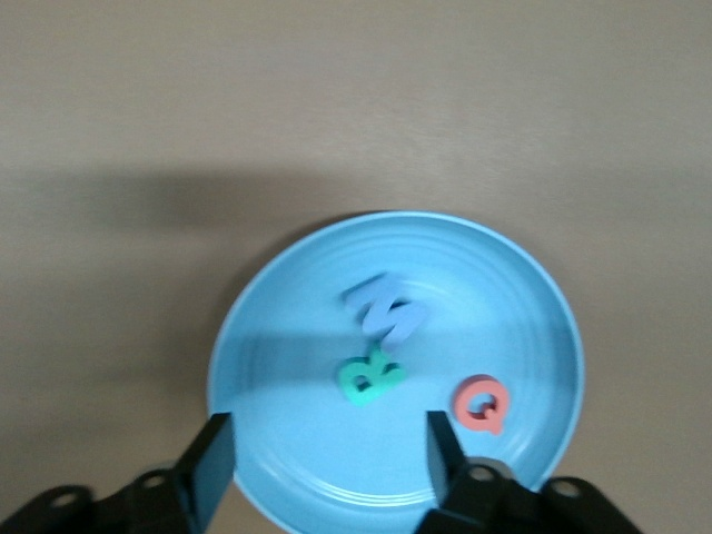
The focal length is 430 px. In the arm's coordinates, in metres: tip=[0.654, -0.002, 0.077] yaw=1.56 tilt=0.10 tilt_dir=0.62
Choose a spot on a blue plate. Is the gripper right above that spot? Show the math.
Blue plate: at (329, 466)
Spot straight below the gripper: (330, 351)
Gap right in the image: about -0.001 m
Gap up in the image: about -0.072 m
Image right, in the arm's axes = (cos(yaw), sin(yaw)) = (cos(1.56), sin(1.56)) = (0.011, 1.000)
Image up, in the arm's axes = (-sin(yaw), cos(yaw)) = (-1.000, 0.011)
Move = gap right * image right + gap up * image up = -0.001 * (0.011, 1.000) + (-0.072) * (-1.000, 0.011) = (0.072, -0.002) m
New position = tip + move = (0.654, -0.002) + (0.072, -0.002) = (0.726, -0.004) m
Length of the move = sqrt(0.072^2 + (-0.002)^2) = 0.072 m
Lined up (within 0.02 m)? 0.072 >= 0.02, so no
